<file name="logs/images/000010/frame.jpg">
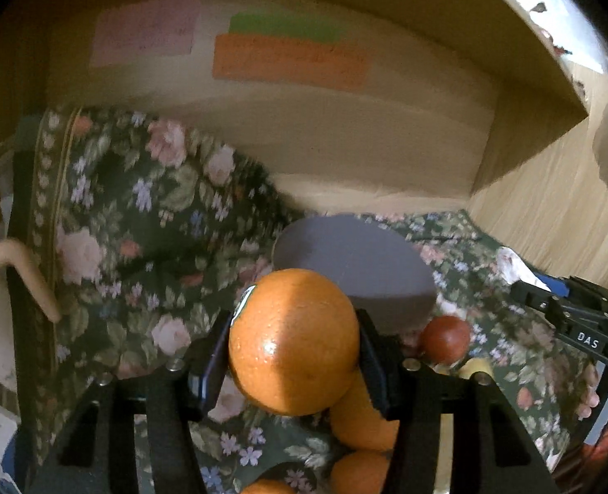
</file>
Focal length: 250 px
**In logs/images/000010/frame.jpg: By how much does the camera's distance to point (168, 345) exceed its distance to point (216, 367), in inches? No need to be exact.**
Close to 4 in.

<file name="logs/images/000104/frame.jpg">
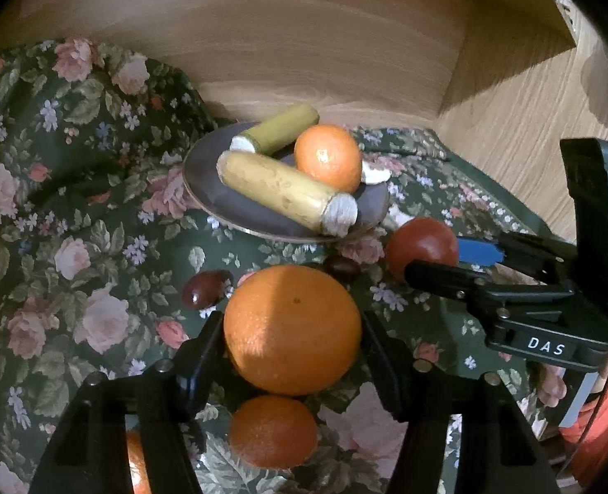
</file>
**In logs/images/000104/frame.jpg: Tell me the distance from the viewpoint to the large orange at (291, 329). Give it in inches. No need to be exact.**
Approximately 4 in.

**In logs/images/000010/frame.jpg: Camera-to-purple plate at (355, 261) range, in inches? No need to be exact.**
12 in.

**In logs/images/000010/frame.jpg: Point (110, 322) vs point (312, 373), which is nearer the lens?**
It looks like point (312, 373) is nearer.

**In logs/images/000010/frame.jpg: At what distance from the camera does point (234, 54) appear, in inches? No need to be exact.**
I'd estimate 9 in.

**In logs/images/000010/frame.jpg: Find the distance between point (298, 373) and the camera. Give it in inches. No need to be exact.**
3 in.

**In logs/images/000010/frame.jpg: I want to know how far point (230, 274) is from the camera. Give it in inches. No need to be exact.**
About 10 in.

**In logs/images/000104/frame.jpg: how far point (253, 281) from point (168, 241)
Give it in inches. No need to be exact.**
I get 4 in.

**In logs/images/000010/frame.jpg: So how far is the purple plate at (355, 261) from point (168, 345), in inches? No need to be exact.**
About 9 in.

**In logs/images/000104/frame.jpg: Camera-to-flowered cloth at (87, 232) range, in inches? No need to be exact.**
6 in.

